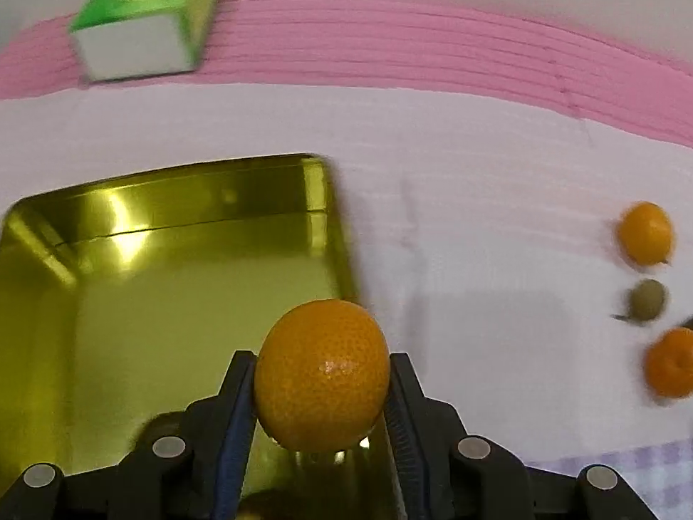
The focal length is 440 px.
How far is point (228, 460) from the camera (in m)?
0.078
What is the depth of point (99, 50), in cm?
28.4
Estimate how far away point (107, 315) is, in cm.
20.9
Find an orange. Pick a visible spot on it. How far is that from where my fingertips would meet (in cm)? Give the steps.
Where the fingertips would meet: pixel (317, 365), depth ≈ 13.1 cm
Orange: pixel (322, 360), depth ≈ 9.9 cm
Forward = object depth - fingertip depth = 9.9 - 13.1 = -3.2 cm
Right of the fingertips ≈ 0.1 cm
Down from the fingertips ≈ -0.9 cm
Total distance = sqrt(forward^2 + right^2 + down^2) = sqrt((-3.2)^2 + 0.1^2 + (-0.9)^2) = 3.3 cm
